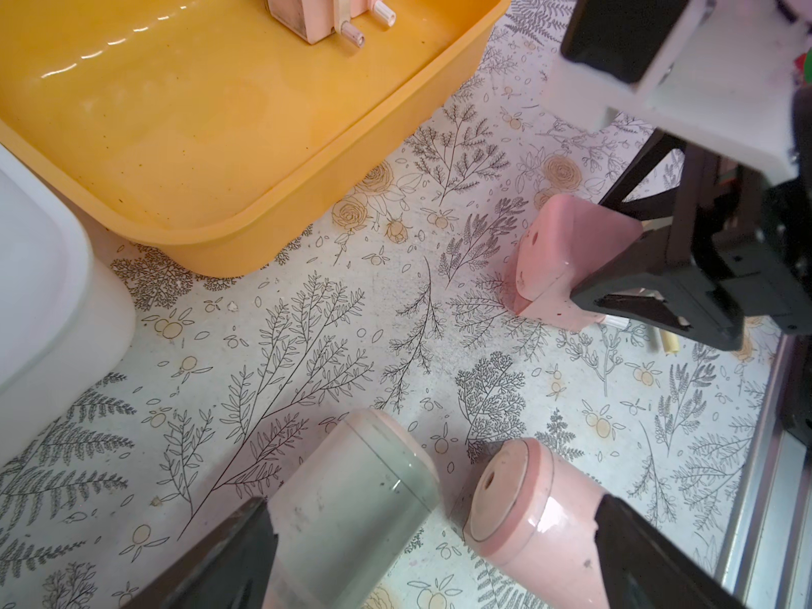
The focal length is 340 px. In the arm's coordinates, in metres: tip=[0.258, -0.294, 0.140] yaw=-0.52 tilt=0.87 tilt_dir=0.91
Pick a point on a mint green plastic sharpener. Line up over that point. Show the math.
Mint green plastic sharpener: pixel (353, 491)
Where the gripper would land: (424, 493)
Gap right in the picture ≈ -0.026 m
Gap up in the picture ≈ 0.001 m
Picture right, in the arm's axes = (cos(yaw), sin(yaw)) = (cos(-0.52), sin(-0.52)) = (0.868, -0.497)
Picture up, in the arm's axes = (-sin(yaw), cos(yaw)) = (0.497, 0.868)
Move = gap right * picture right + gap up * picture up = -0.026 * (0.868, -0.497) + 0.001 * (0.497, 0.868) = (-0.022, 0.014) m
Target = tip + move = (0.258, -0.294) + (-0.022, 0.014) = (0.236, -0.280) m
Distance to move = sqrt((-0.022)^2 + 0.014^2) = 0.026 m
Already lined up (within 0.02 m)? 0.026 >= 0.02, so no
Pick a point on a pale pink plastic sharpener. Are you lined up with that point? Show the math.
Pale pink plastic sharpener: pixel (523, 506)
Where the gripper would land: (424, 493)
Gap right in the picture ≈ 0.040 m
Gap up in the picture ≈ -0.005 m
Picture right, in the arm's axes = (cos(yaw), sin(yaw)) = (cos(-0.52), sin(-0.52)) = (0.868, -0.497)
Picture up, in the arm's axes = (-sin(yaw), cos(yaw)) = (0.497, 0.868)
Move = gap right * picture right + gap up * picture up = 0.040 * (0.868, -0.497) + (-0.005) * (0.497, 0.868) = (0.032, -0.024) m
Target = tip + move = (0.258, -0.294) + (0.032, -0.024) = (0.290, -0.318) m
Distance to move = sqrt(0.032^2 + (-0.024)^2) = 0.040 m
Lined up (within 0.02 m)? 0.040 >= 0.02, so no
